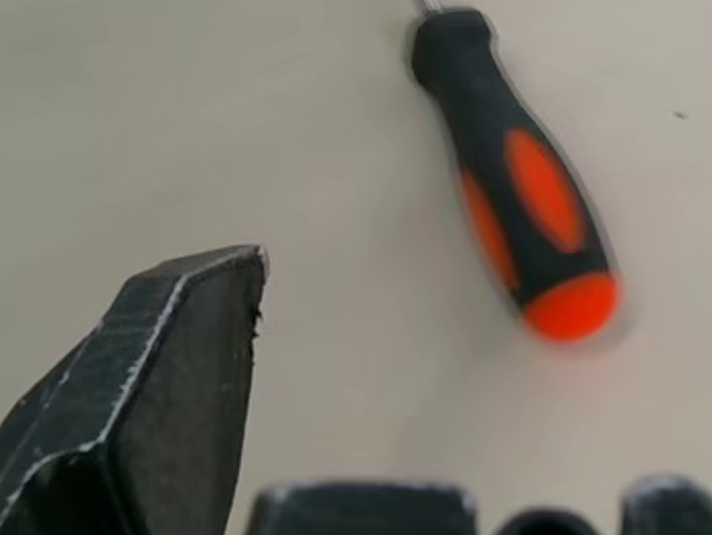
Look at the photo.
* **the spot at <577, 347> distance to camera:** 183 millimetres.
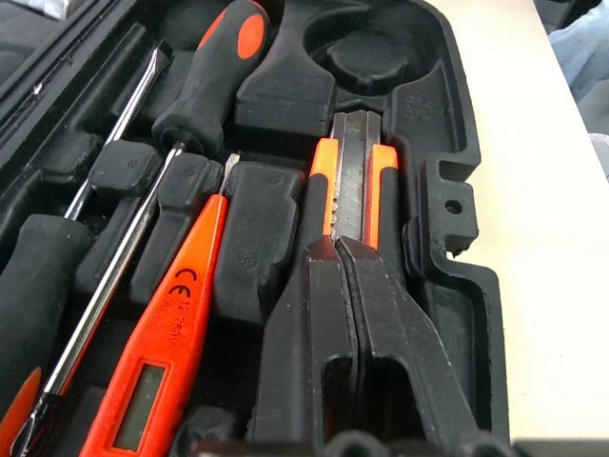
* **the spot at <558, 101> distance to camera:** 178 millimetres.
